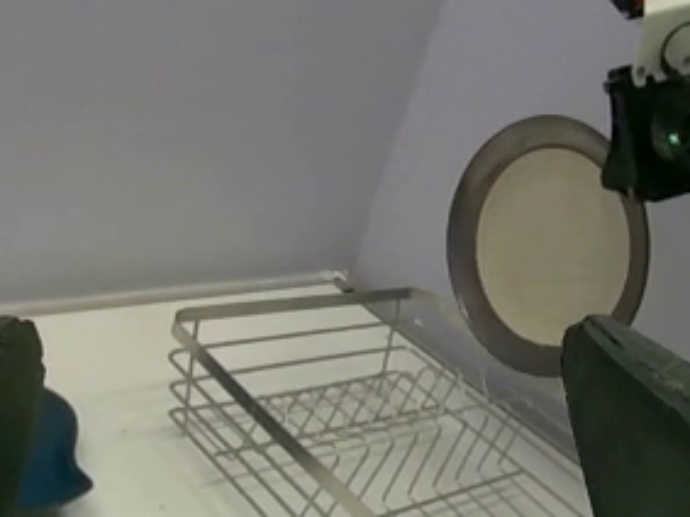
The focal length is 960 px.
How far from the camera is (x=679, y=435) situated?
10.2 centimetres

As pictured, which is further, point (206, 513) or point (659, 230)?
point (659, 230)

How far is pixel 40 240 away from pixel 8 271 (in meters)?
0.04

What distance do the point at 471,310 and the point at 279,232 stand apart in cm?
35.2

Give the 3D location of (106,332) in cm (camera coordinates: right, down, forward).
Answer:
(-22.8, 7.1, 91.2)

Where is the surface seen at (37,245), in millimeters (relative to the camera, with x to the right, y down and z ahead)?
(-294, -13, 910)

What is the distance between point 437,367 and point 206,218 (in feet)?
0.99

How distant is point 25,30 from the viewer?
79.5 cm

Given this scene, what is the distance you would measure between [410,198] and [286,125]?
0.673ft

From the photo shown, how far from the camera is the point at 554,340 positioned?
0.80 m

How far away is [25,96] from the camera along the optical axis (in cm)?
82.6

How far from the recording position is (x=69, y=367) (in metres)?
0.84

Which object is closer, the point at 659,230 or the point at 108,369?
the point at 108,369

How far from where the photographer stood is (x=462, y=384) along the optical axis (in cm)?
104.5

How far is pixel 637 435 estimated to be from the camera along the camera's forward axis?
11.7cm

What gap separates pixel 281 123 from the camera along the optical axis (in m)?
1.04

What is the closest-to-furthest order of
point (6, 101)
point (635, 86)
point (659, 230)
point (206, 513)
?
point (635, 86) < point (206, 513) < point (6, 101) < point (659, 230)

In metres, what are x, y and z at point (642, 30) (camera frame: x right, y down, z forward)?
(0.202, -0.155, 0.643)

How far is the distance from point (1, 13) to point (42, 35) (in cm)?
4.3

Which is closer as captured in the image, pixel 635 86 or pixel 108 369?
pixel 635 86

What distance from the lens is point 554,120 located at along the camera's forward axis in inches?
31.43

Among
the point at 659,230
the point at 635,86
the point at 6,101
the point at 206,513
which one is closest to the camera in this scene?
the point at 635,86

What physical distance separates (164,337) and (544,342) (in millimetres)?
367
